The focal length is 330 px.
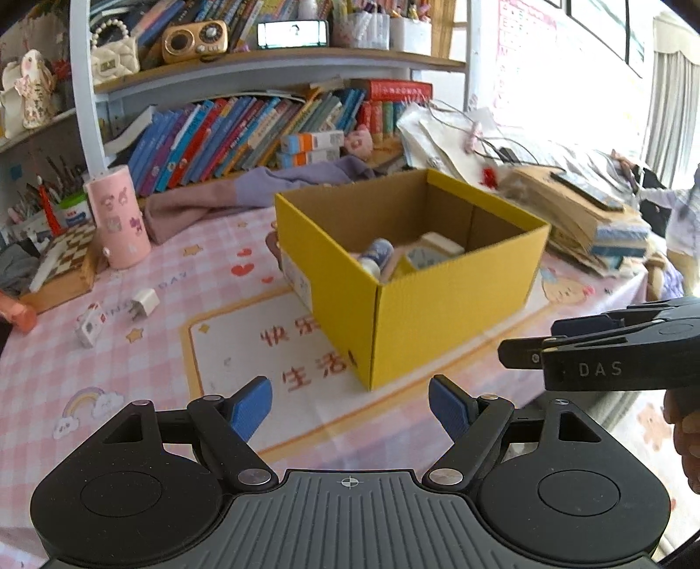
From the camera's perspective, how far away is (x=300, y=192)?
0.37 metres

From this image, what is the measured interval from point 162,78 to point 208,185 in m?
0.30

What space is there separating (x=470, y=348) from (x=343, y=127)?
2.214 feet

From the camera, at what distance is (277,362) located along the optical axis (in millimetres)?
313

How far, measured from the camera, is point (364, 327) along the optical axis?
25.2 centimetres

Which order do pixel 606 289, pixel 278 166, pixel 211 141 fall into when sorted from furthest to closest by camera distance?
pixel 278 166 > pixel 211 141 > pixel 606 289

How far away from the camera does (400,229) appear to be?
481 millimetres

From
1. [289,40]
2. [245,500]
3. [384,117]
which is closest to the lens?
[245,500]

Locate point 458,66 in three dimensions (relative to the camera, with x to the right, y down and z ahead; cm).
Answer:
(29.4, -65.1, 70.0)

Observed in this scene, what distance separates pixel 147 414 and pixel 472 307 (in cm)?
28.1

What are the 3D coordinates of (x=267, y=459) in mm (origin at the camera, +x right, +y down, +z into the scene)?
(-67, 125, 232)

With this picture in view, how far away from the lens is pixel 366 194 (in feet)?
1.37

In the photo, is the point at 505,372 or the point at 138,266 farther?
the point at 138,266

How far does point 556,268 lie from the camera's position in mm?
458

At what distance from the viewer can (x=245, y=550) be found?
0.04m

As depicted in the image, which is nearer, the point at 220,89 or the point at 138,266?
the point at 138,266

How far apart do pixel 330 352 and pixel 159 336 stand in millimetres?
204

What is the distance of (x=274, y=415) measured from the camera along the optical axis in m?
0.27

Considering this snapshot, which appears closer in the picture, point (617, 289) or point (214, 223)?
point (617, 289)

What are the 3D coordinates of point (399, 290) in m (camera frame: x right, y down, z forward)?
(0.033, -0.008, 0.225)

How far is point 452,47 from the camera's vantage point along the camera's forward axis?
709 mm

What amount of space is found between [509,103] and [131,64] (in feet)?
4.74

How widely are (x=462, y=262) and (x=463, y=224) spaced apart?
20.8 cm
